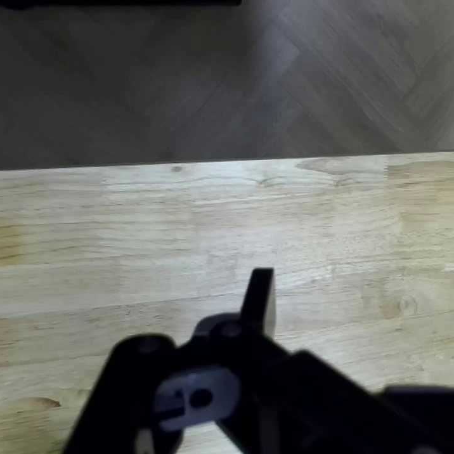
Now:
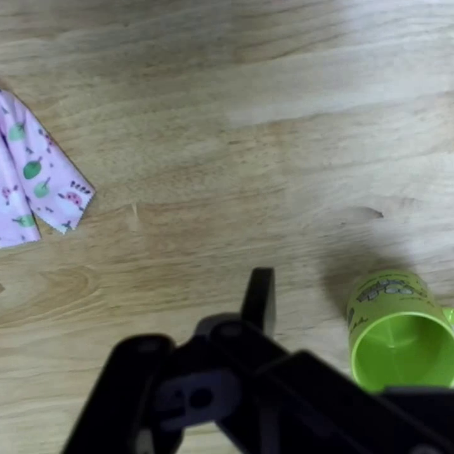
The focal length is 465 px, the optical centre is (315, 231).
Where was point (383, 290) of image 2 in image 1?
out of view
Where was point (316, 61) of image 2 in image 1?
out of view
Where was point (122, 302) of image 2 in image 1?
out of view
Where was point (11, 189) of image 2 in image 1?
out of view
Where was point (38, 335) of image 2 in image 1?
out of view
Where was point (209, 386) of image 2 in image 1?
on the gripper
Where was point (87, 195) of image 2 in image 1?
out of view
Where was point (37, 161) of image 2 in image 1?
out of view
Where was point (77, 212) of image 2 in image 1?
out of view
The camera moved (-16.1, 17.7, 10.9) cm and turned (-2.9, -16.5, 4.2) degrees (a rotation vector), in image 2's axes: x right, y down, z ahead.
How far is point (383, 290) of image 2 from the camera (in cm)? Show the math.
Match in image 1: out of view, so can't triangulate
Depth by eye ≈ 38.8 cm
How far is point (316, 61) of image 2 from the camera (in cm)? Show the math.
Match in image 1: out of view, so can't triangulate
Depth by eye ≈ 39.1 cm
